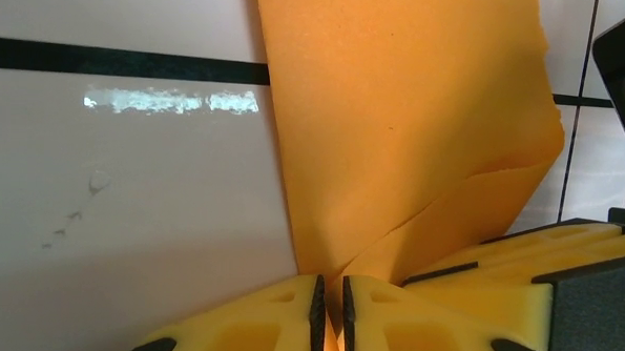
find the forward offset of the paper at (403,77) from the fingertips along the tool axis About 2.8 centimetres along the axis.
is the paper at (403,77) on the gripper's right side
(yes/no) Yes.
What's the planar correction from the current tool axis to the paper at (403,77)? Move the gripper 1.7 centimetres right and 4.2 centimetres up.
